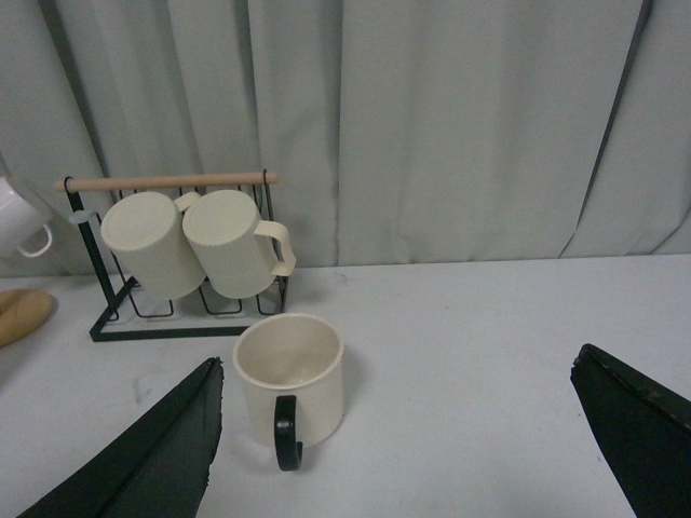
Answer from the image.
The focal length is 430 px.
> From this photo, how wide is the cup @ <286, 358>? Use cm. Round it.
~8 centimetres.
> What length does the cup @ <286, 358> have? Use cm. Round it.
~12 centimetres.
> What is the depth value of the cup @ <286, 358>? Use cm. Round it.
~43 centimetres.
